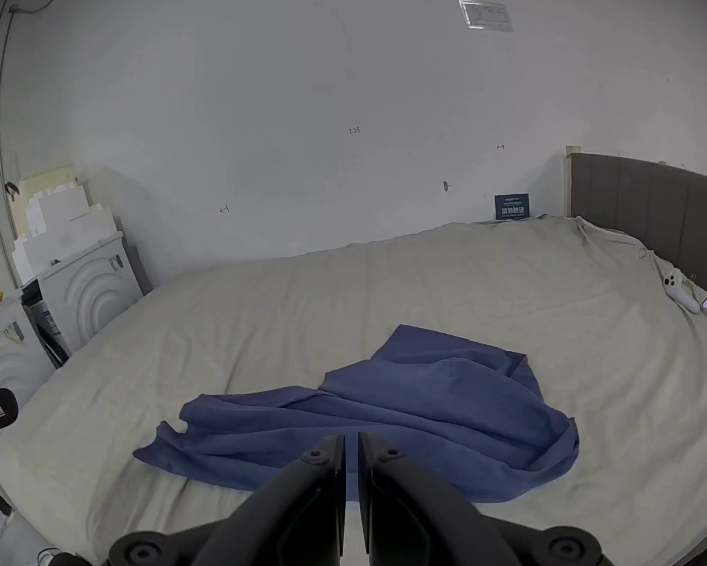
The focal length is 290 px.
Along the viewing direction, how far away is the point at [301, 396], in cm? around 39.8 centimeters
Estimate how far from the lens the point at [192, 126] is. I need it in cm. around 107.5 centimeters
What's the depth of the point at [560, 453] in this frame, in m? around 0.202 meters
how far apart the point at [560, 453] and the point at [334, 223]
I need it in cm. around 115.3 centimeters
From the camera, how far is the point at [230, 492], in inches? around 10.7 inches
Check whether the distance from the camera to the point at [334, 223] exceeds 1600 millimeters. no
